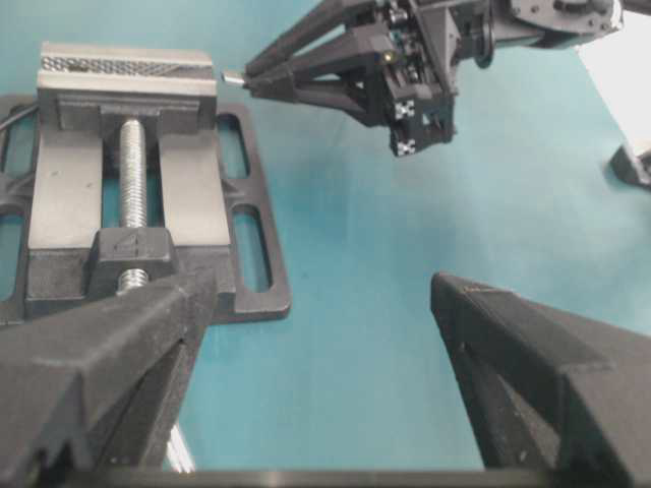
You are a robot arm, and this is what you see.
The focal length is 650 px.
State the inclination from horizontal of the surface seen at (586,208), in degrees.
0°
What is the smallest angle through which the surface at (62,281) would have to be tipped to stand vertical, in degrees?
88°
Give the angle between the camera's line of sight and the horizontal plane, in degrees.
45°
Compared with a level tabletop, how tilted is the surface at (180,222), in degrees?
2°
